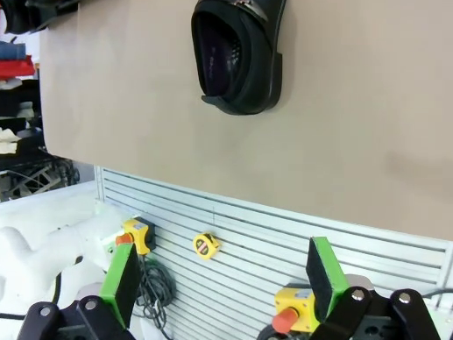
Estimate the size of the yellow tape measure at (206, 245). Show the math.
Physical span ~ 5.7 cm
Edge pixels: (196, 236), (214, 253)
Span in pixels = sqrt((214 - 196)**2 + (253 - 236)**2) = 25 px
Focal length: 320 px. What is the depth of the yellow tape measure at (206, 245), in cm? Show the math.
Depth = focal length * physical span / span in pixels = 320 * 5.7 / 25 = 73.0 cm
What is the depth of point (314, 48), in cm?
35.0
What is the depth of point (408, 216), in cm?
31.2
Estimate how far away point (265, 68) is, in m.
0.336
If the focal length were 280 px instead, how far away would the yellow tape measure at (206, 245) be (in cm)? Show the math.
Depth = focal length * physical span / span in pixels = 280 * 5.7 / 25 = 63.8 cm
